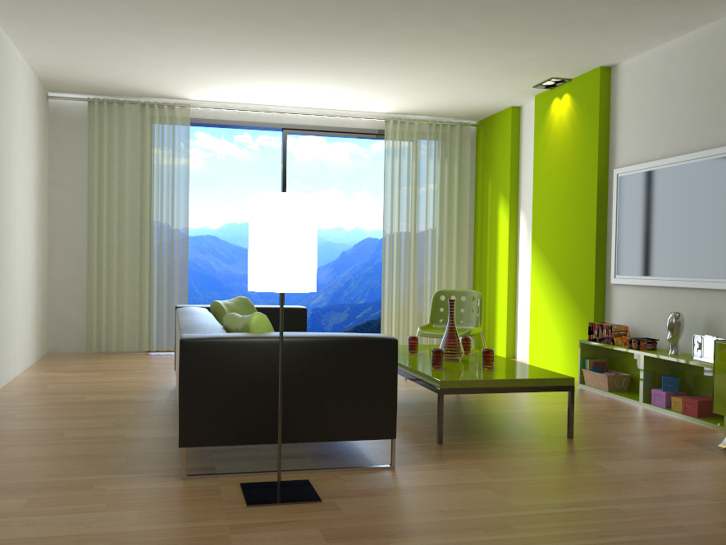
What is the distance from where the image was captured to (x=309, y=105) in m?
7.71

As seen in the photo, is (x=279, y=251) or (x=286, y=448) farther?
(x=286, y=448)

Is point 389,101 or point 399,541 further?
point 389,101

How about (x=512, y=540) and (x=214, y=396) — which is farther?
(x=214, y=396)

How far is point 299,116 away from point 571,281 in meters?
3.44

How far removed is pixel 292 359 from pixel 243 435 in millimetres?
404

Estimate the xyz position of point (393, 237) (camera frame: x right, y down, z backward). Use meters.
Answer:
(0.34, -0.39, -8.16)

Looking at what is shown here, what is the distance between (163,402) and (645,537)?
3.28m

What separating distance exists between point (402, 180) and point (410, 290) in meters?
1.23

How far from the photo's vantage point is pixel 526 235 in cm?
750

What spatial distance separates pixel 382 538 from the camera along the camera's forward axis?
2.55m

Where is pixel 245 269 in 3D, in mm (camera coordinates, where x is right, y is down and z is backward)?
(-2268, -55, -13997)

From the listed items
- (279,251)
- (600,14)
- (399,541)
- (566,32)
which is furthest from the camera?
(566,32)

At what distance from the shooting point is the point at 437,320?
641 centimetres

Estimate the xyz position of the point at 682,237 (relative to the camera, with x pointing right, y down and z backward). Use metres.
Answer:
(2.25, -0.25, -5.20)

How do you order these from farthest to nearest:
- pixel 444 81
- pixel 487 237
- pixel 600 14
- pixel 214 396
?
pixel 487 237
pixel 444 81
pixel 600 14
pixel 214 396

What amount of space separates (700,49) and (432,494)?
12.5 ft

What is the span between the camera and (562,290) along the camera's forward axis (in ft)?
21.7

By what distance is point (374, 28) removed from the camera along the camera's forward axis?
5.18 meters

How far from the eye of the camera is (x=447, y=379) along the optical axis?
3.96 metres

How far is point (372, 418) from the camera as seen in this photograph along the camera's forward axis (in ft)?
11.1

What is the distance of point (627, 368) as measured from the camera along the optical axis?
577 cm

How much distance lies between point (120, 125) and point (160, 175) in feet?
2.09
